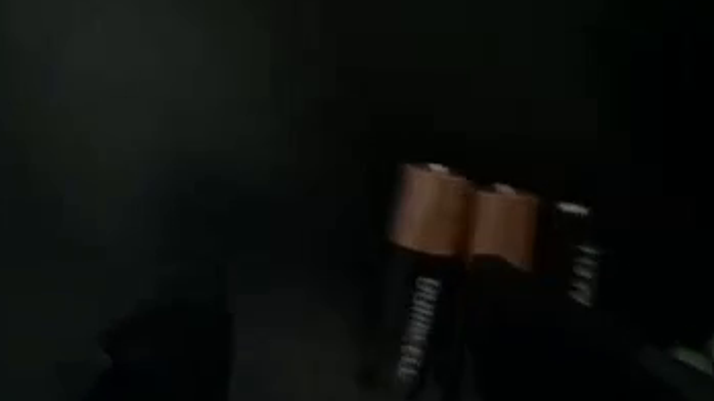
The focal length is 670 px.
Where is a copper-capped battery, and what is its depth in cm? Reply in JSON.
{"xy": [426, 232], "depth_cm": 13.2}
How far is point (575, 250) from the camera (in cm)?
12.7
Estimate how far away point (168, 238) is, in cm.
15.4
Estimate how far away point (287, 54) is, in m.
0.147
